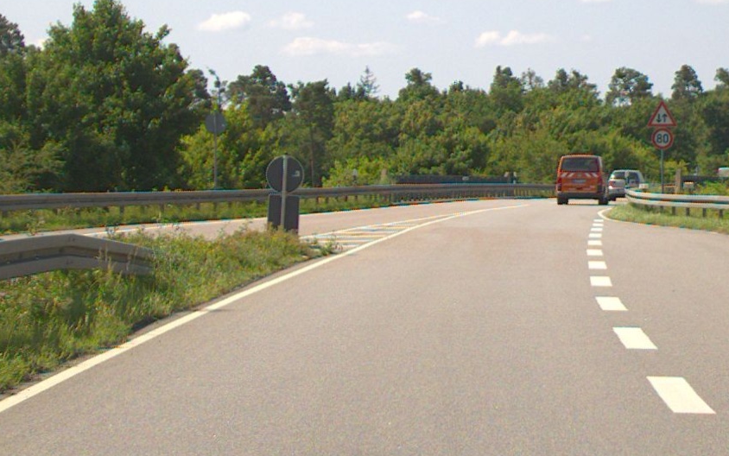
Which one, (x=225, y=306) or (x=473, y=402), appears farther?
(x=225, y=306)

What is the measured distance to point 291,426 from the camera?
54.3ft

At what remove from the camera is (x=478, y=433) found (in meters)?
16.1

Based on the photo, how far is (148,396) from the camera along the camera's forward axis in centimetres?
1842

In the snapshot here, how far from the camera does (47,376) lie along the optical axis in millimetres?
19612

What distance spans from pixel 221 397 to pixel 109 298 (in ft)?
18.8

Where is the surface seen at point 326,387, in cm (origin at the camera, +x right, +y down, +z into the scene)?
(-25, 103, 1933)

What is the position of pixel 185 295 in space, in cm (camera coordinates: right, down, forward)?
(-168, 63, 2779)

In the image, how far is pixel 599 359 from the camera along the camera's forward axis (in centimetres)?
2205

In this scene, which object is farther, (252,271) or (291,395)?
(252,271)

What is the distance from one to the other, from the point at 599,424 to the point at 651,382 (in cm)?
300

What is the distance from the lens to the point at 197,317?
2689 centimetres

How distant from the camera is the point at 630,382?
19.8 metres

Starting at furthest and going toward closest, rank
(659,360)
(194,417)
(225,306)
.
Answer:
(225,306)
(659,360)
(194,417)

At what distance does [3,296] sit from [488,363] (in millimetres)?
4106

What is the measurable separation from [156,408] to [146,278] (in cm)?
1141

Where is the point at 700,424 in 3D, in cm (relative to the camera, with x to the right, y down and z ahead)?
(191, 111, 1680)

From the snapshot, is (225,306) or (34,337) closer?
(34,337)

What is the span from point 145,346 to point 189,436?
723 centimetres

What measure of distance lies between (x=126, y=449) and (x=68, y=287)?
890cm

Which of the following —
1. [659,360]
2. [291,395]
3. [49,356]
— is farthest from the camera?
[659,360]

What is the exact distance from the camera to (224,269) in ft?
108

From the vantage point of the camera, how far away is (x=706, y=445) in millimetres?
15678
